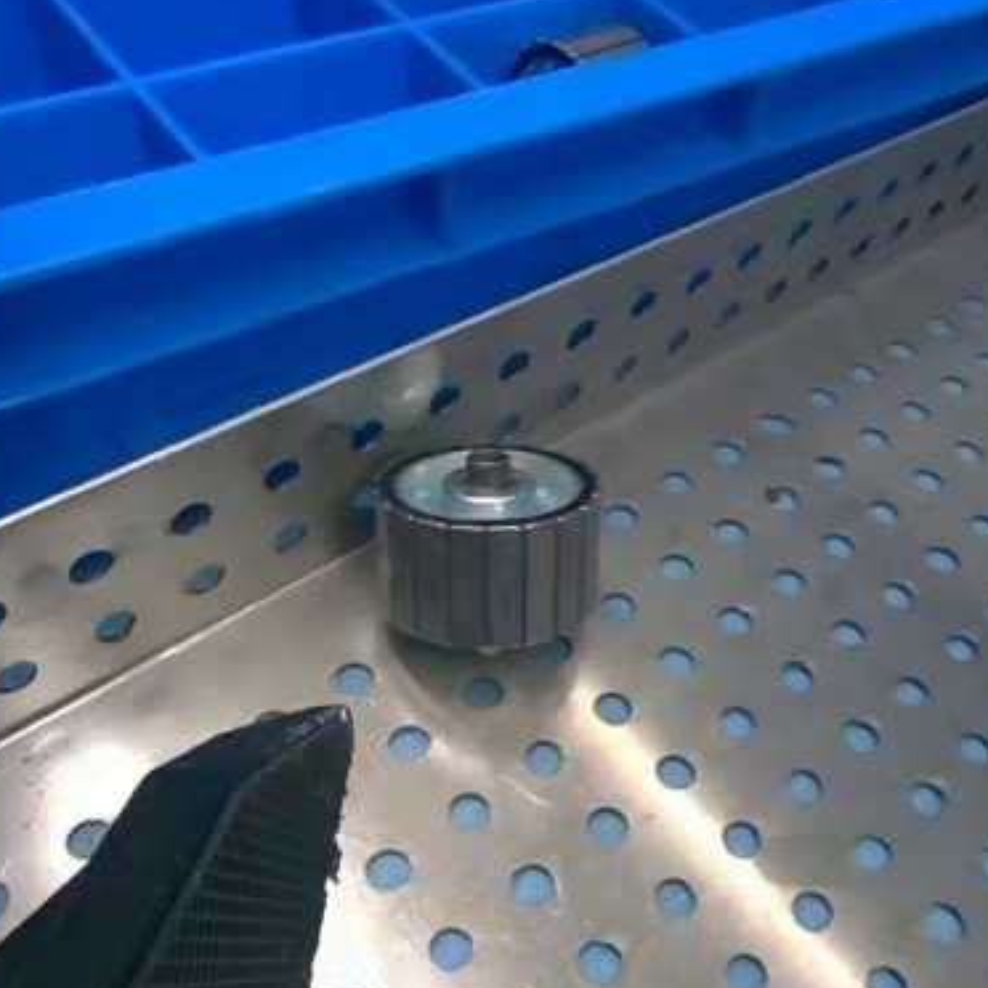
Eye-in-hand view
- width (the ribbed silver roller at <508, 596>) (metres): 0.036
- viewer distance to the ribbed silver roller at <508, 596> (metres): 0.172
